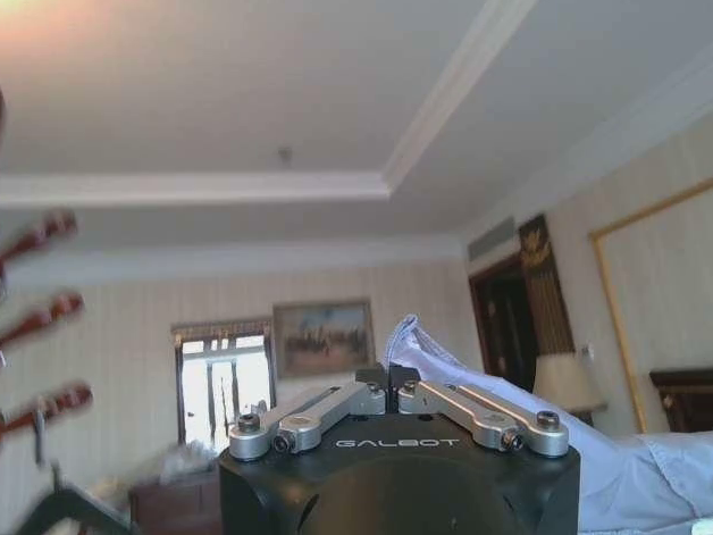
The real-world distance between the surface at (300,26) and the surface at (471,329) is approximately 3.03 m.
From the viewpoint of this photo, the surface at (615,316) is 2.48 m away.
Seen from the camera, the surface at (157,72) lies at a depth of 1.77 m.
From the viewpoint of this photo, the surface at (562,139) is 2.57 m away.
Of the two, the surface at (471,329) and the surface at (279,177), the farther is the surface at (471,329).
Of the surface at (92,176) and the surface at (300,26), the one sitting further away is the surface at (92,176).
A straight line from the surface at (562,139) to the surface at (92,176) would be 2.68 m long.
